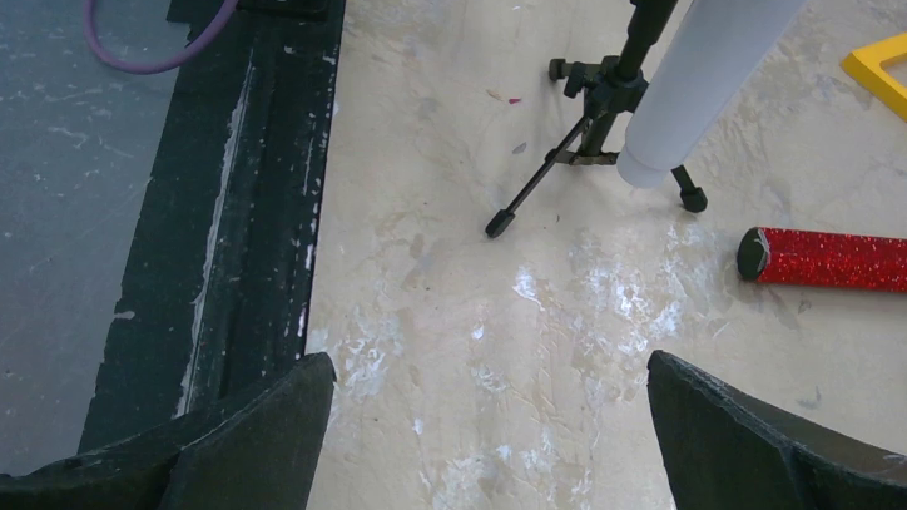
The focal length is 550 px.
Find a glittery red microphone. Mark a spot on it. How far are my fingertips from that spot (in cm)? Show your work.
Where the fingertips would meet: pixel (486, 396), depth ≈ 14.8 cm
Glittery red microphone: pixel (794, 257), depth ≈ 36.4 cm
Ahead = object depth - fingertip depth = 36.4 - 14.8 = 21.6 cm
Right of the fingertips ≈ 20.5 cm
Down from the fingertips ≈ -5.4 cm
Distance = √(ahead² + right² + down²) = √(21.6² + 20.5² + (-5.4)²) = 30.3 cm
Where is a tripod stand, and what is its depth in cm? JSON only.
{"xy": [610, 82], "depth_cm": 32.3}
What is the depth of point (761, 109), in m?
0.457
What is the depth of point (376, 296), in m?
0.356
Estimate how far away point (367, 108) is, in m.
0.409
